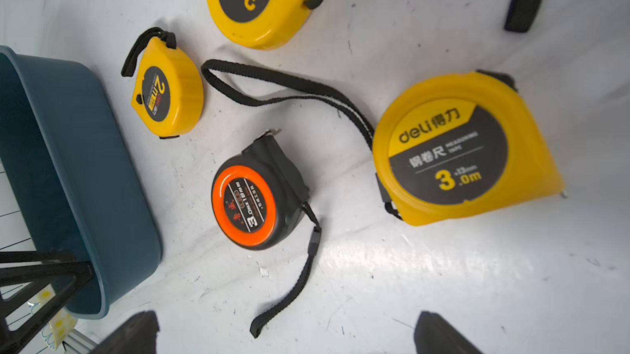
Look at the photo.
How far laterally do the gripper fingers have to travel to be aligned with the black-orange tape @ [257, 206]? About 1.8 cm to the left.
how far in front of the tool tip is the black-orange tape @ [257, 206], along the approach 6.7 cm ahead.
